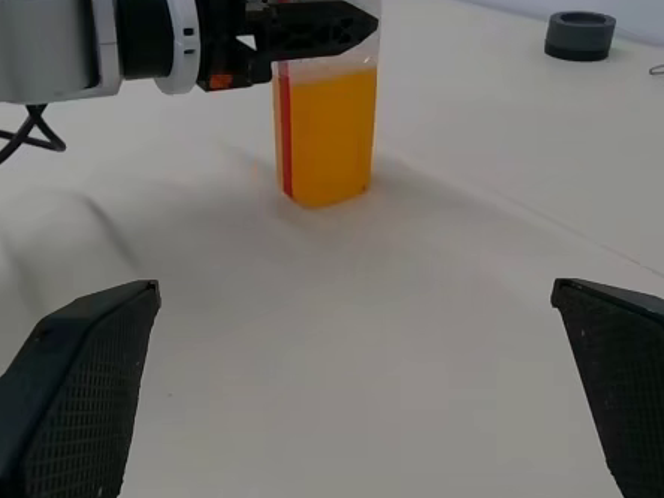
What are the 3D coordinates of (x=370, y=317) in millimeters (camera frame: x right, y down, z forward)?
(18, 33, 287)

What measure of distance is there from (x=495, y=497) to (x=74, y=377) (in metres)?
0.179

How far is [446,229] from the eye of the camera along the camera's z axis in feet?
1.154

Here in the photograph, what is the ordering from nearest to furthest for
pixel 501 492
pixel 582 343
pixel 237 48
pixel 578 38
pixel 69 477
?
pixel 69 477
pixel 582 343
pixel 501 492
pixel 237 48
pixel 578 38

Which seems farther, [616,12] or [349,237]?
[616,12]

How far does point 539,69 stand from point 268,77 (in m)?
0.379

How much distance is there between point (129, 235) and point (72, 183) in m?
0.090

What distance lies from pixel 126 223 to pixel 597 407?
32.1 centimetres

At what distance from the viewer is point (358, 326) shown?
0.282 meters

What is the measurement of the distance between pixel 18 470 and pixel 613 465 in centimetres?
7.8

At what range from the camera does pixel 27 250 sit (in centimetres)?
33.9

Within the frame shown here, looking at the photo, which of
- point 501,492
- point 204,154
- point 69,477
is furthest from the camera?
point 204,154

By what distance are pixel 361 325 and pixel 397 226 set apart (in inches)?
3.62

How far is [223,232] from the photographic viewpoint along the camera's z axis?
0.353m

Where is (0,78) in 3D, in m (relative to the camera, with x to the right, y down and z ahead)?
(-0.145, -0.075, 0.249)

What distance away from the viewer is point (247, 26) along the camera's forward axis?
28.1cm

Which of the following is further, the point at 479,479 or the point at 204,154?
the point at 204,154

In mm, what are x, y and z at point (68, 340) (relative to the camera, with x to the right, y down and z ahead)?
(-33, 11, 71)

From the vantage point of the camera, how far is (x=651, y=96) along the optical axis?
0.521 meters

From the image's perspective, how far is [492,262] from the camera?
0.325 m

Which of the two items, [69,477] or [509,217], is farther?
[509,217]

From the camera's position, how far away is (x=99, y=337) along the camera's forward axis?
7.5cm

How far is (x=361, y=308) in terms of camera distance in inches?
11.51
